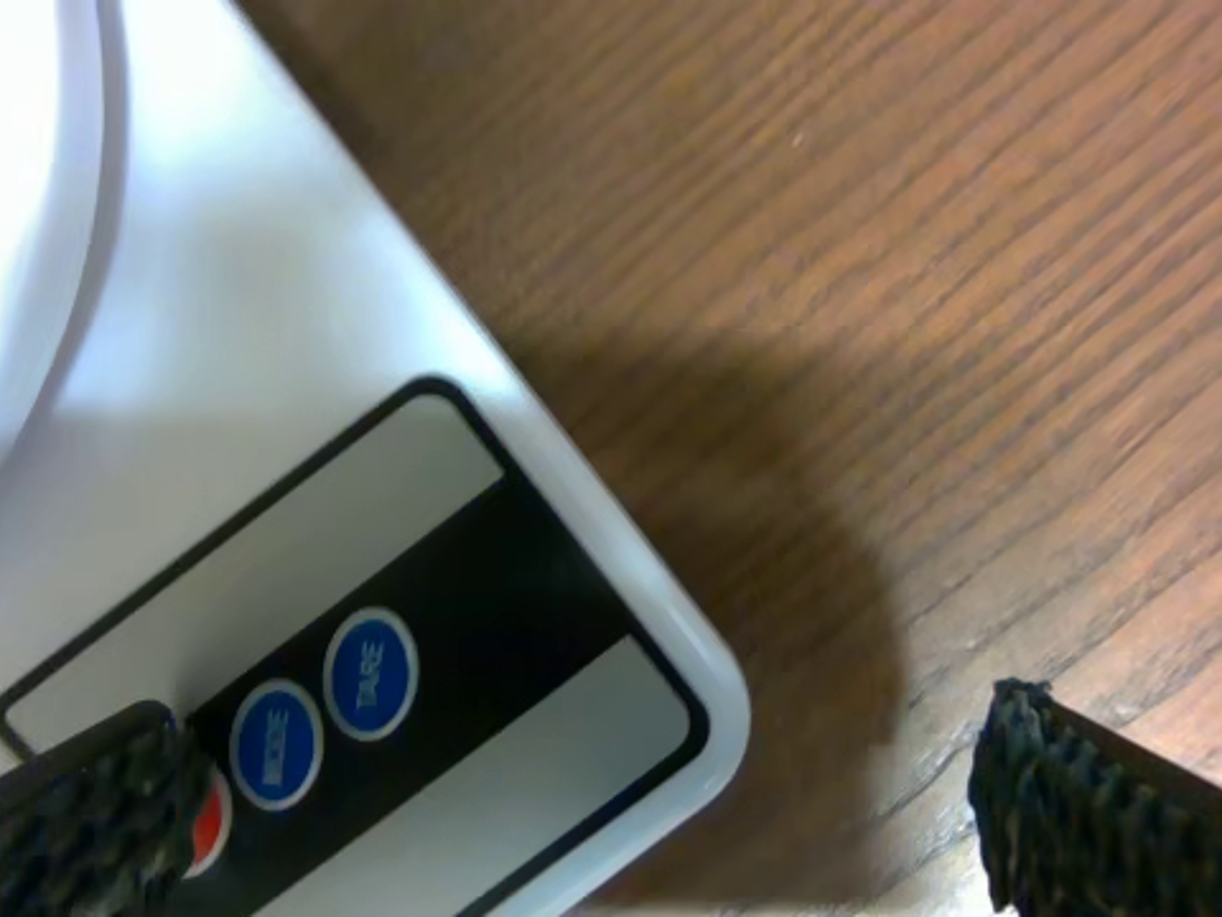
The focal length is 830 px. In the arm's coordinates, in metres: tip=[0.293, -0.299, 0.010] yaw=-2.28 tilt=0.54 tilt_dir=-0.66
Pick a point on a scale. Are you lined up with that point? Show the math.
Scale: at (530, 587)
Spot straight below the gripper: (581, 746)
Gap right in the image ≈ -0.006 m
Gap up in the image ≈ 0.019 m
Image right, in the arm's axes = (cos(yaw), sin(yaw)) = (cos(-2.28), sin(-2.28)) = (-0.651, -0.759)
Image up, in the arm's axes = (-sin(yaw), cos(yaw)) = (0.759, -0.651)
Move = gap right · image right + gap up · image up = -0.006 · (-0.651, -0.759) + 0.019 · (0.759, -0.651) = (0.018, -0.008) m
Target = tip + move = (0.293, -0.299) + (0.018, -0.008) = (0.311, -0.307) m
Distance to move = √(0.018² + (-0.008)²) = 0.01970 m
Lined up (within 0.02 m)? 0.01970 < 0.02, so yes
